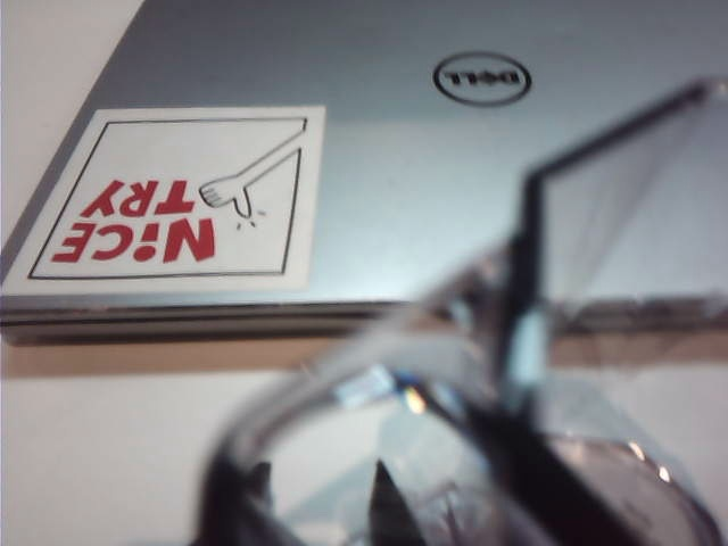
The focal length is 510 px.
camera depth of the laptop at pixel 375,149 - 0.188 meters.
the white-and-red sticker at pixel 183,199 z-depth - 0.173 meters.
lens-to-blurred cup at pixel 592,262 distance - 0.154 meters.
the point at 382,246 camera depth - 0.160 meters.
lens-to-point at 203,112 distance - 0.203 meters.
